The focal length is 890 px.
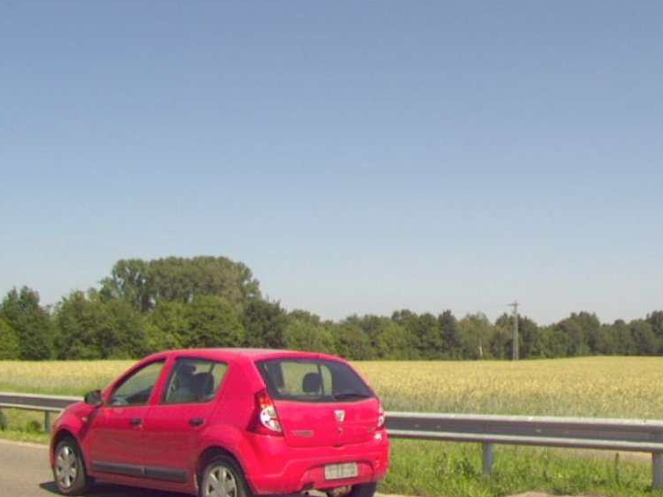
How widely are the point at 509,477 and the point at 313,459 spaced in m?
4.59

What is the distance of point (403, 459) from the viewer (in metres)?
7.05

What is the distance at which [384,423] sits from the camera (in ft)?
22.8

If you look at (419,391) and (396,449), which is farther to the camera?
(419,391)

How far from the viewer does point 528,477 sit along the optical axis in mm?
10216

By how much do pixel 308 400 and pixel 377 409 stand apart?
0.59 meters

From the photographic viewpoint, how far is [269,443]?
700 centimetres

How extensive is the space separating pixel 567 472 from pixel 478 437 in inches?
80.5

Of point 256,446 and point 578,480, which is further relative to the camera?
point 578,480

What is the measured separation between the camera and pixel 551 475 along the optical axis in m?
10.9

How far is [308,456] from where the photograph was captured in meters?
6.70

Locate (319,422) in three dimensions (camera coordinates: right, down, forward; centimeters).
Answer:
(-8, 130, 678)

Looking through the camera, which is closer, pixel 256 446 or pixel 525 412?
pixel 256 446

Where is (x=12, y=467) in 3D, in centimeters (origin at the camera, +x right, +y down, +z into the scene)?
(-486, 329, 1399)

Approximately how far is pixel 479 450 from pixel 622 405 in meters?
10.4

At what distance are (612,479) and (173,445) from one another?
17.3 ft

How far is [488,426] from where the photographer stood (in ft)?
30.5

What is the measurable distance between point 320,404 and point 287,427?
1.09 ft

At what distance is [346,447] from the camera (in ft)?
22.4

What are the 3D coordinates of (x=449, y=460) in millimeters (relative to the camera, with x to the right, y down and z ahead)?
(1013, 1763, 7449)

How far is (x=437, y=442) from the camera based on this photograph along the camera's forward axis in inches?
292

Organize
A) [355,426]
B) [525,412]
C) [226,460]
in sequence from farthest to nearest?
[525,412], [226,460], [355,426]

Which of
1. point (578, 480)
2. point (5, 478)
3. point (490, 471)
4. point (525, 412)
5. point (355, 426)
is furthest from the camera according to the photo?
point (525, 412)
